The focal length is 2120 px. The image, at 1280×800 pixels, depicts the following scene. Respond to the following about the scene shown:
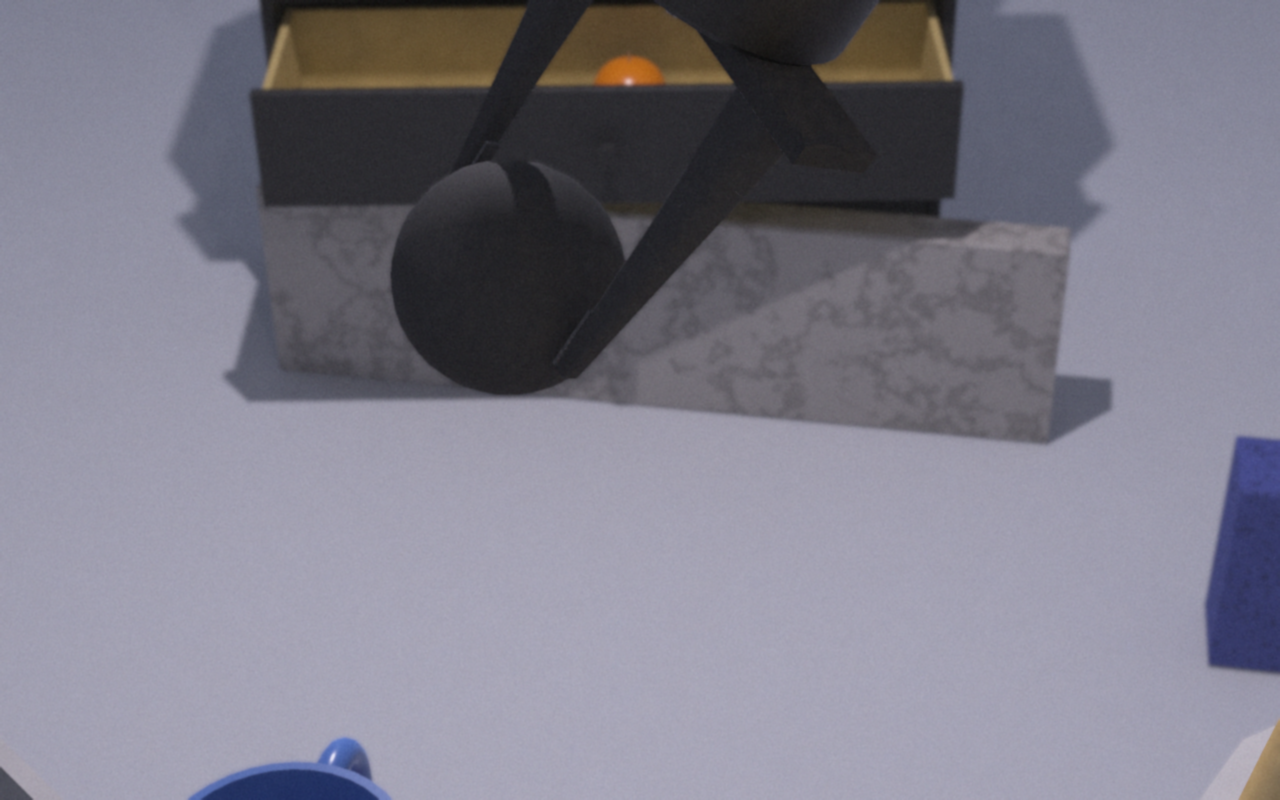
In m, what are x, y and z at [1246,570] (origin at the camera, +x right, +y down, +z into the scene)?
(0.565, 0.159, 1.975)

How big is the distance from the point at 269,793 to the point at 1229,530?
1517 millimetres

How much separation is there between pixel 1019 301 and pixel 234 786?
5.684ft

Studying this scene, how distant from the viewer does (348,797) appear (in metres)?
0.610

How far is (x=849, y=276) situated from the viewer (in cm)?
226.6

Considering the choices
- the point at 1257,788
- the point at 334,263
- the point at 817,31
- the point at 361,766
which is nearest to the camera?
the point at 1257,788

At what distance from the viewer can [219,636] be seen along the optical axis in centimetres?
210.4

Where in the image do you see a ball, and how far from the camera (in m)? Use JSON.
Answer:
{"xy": [501, 273], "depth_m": 0.481}

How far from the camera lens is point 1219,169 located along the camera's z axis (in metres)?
2.846

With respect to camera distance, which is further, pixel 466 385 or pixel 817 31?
pixel 466 385

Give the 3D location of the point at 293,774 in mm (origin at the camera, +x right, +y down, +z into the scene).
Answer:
(-100, 108, 610)

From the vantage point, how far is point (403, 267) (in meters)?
0.494

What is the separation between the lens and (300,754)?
1969 millimetres

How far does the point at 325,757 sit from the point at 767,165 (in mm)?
266

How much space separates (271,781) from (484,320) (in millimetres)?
194

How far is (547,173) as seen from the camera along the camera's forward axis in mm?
499

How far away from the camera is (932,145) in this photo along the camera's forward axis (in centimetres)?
214.1
